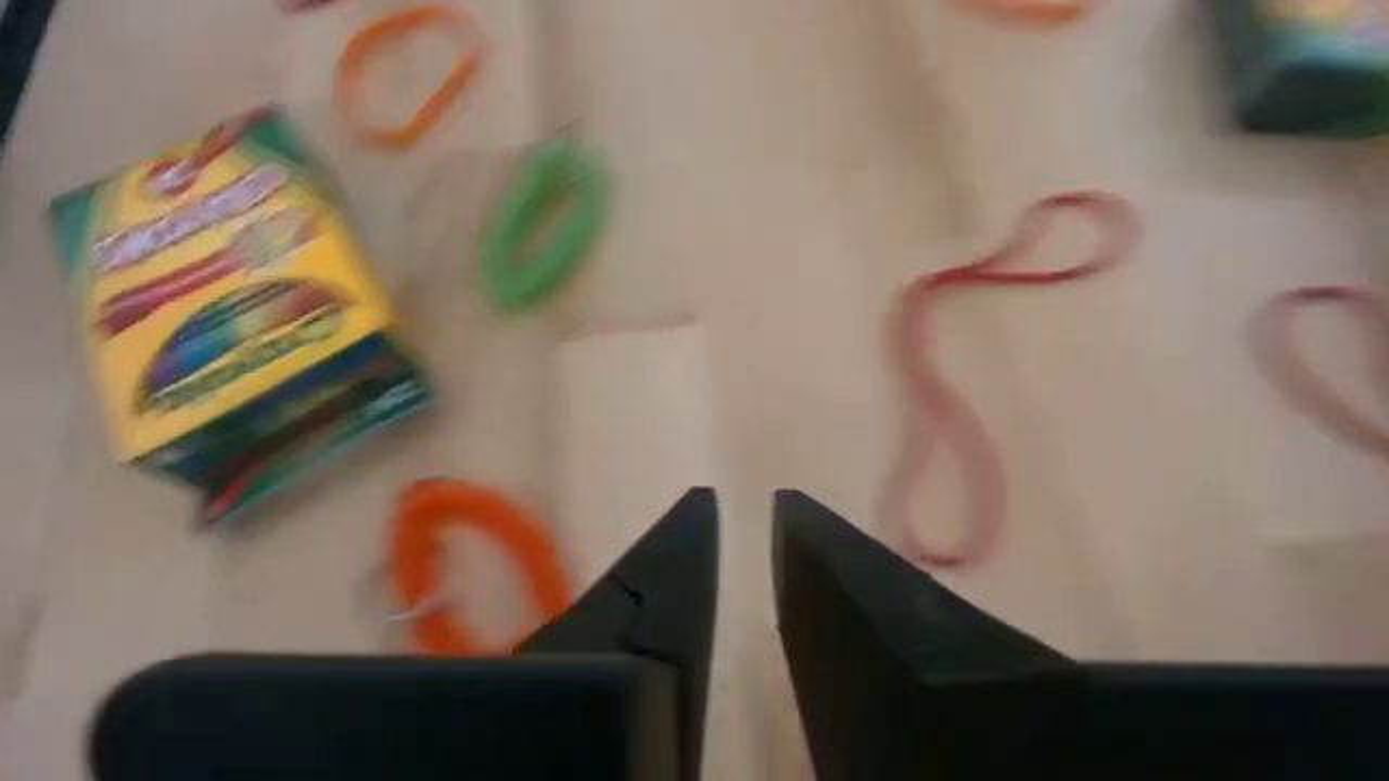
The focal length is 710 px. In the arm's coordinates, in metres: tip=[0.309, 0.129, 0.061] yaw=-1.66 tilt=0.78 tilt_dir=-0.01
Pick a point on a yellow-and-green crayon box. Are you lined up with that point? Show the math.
Yellow-and-green crayon box: pixel (252, 367)
Going straight down, the gripper lands at: (753, 590)
Error right in the picture ≈ -0.129 m
Error up in the picture ≈ 0.054 m
Picture right, in the arm's axes = (cos(yaw), sin(yaw)) = (cos(-1.66), sin(-1.66)) = (-0.089, -0.996)
Picture up, in the arm's axes = (-sin(yaw), cos(yaw)) = (0.996, -0.089)
Move = error right · picture right + error up · picture up = -0.129 · (-0.089, -0.996) + 0.054 · (0.996, -0.089) = (0.065, 0.124) m
Target = tip + move = (0.309, 0.129) + (0.065, 0.124) = (0.374, 0.253) m
Length of the move = √(0.065² + 0.124²) = 0.140 m
Lined up (within 0.02 m)? 0.140 ≥ 0.02, so no
